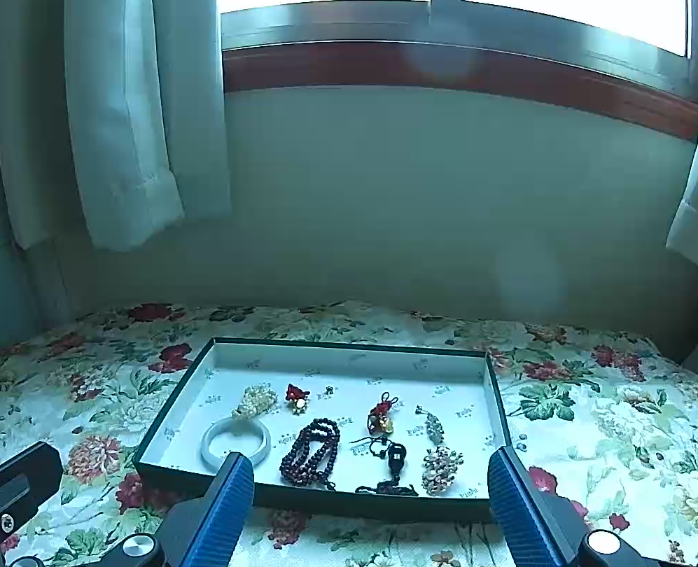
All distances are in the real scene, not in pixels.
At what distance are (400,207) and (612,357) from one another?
1.320ft

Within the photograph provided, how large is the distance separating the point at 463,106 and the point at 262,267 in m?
0.415

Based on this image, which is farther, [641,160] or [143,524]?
[641,160]

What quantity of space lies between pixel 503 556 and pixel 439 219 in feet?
1.664

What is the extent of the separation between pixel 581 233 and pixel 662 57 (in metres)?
0.428

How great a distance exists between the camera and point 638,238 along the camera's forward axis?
2.053 ft

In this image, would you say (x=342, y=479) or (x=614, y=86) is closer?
(x=342, y=479)

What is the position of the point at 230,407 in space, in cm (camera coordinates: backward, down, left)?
(-44.2, 13.1, 13.1)

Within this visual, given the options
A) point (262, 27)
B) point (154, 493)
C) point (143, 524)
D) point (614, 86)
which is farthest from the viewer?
point (262, 27)

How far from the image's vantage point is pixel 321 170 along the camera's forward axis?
0.660 meters

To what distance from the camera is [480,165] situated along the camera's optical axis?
24.78 inches

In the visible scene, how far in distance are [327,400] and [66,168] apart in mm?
601

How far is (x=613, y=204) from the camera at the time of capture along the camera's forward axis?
2.020 feet

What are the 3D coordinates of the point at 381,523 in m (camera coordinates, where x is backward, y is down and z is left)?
(-0.307, 0.192, -0.025)

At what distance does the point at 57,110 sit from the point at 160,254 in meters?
0.337

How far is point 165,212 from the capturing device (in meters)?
0.554

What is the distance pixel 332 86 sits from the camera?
61.2 centimetres

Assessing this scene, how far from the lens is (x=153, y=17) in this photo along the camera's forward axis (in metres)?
0.471

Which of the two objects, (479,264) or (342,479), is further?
(479,264)

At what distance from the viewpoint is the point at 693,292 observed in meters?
0.638

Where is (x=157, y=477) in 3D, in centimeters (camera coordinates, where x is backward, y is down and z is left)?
(-32.4, 16.5, 17.2)

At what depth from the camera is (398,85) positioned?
0.599 meters

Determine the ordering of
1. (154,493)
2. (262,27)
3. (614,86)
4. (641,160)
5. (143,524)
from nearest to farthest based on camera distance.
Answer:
1. (143,524)
2. (154,493)
3. (614,86)
4. (641,160)
5. (262,27)
